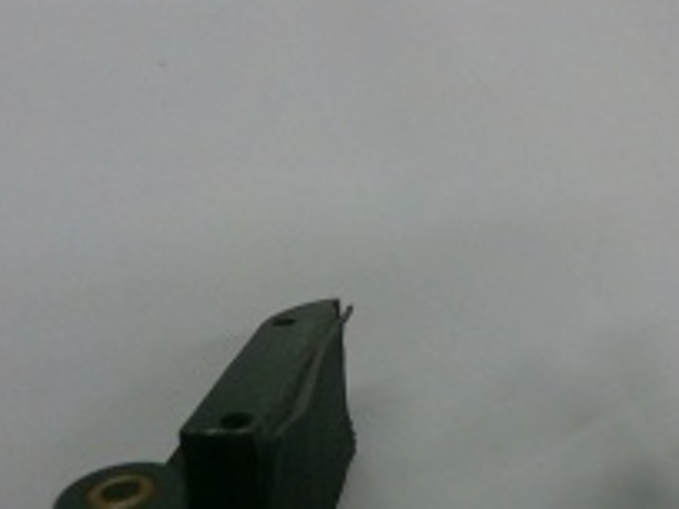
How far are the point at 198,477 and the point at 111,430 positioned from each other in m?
0.047

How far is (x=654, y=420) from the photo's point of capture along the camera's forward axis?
0.373 feet

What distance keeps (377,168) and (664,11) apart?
119mm

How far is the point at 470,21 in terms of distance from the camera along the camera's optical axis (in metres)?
0.193

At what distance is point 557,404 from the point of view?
11.5 cm

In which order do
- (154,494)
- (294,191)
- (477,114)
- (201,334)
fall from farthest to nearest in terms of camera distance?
(477,114) → (294,191) → (201,334) → (154,494)

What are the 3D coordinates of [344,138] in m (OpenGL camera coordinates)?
(0.002, 0.024, -0.157)

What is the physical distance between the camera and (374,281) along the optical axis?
131mm

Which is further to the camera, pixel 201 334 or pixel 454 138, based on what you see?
pixel 454 138

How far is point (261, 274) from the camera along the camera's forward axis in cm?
13.1

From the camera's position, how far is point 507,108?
16.9cm

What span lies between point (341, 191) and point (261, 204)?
16 mm

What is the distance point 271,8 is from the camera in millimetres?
188

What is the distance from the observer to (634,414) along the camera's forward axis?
0.115 metres

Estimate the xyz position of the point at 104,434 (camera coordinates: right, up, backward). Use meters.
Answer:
(-0.033, -0.026, -0.109)

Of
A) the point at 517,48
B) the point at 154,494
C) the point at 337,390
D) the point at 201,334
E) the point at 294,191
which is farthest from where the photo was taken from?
the point at 517,48

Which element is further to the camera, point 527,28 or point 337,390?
point 527,28

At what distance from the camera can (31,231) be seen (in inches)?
5.27

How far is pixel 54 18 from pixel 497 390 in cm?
12.9

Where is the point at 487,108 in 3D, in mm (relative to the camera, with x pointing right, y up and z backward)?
(35, 34, -168)

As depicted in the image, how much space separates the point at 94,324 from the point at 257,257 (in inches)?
1.12

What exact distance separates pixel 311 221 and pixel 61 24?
7.8cm

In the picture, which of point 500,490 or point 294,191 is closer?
point 500,490
